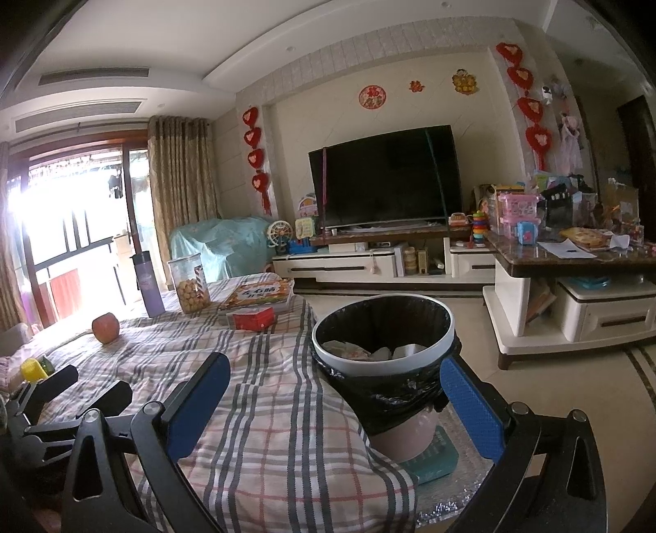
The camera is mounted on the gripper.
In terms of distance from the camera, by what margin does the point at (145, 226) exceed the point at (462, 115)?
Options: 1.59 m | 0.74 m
0.74 m
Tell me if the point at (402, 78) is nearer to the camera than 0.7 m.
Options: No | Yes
No
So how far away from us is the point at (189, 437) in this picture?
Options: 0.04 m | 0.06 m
0.06 m
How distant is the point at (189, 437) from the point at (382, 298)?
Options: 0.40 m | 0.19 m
0.40 m
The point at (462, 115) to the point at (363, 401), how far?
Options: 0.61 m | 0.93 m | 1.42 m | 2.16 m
2.16 m
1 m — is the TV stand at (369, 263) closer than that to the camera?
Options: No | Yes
No
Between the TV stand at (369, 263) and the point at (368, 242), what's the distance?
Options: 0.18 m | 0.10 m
0.18 m
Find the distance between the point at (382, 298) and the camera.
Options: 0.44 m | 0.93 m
0.44 m
